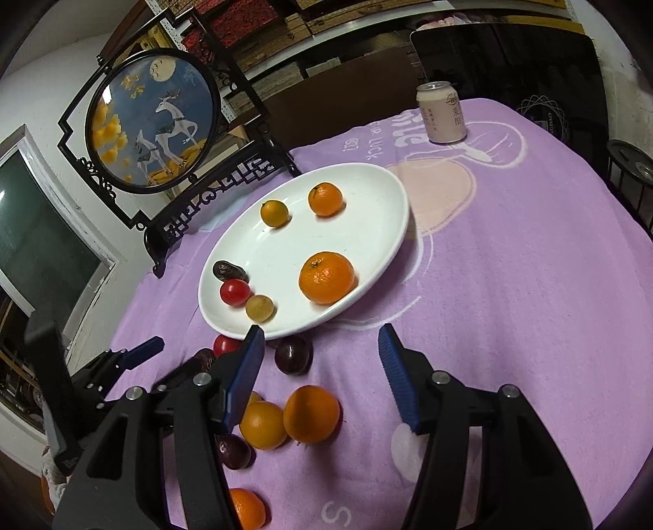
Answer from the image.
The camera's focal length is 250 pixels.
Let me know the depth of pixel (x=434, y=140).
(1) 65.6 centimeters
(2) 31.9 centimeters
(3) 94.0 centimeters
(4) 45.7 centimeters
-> (2) 31.9 centimeters
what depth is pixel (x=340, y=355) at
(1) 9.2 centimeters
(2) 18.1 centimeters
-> (2) 18.1 centimeters
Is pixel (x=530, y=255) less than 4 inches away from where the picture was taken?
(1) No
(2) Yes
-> (1) No
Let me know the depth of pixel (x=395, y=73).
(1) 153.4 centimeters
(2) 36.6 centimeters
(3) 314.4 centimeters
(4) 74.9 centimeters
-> (4) 74.9 centimeters
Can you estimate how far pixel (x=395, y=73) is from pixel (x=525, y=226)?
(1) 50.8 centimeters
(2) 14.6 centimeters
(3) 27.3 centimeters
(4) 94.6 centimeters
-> (4) 94.6 centimeters
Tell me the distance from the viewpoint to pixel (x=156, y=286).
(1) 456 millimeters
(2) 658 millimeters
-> (1) 456 millimeters
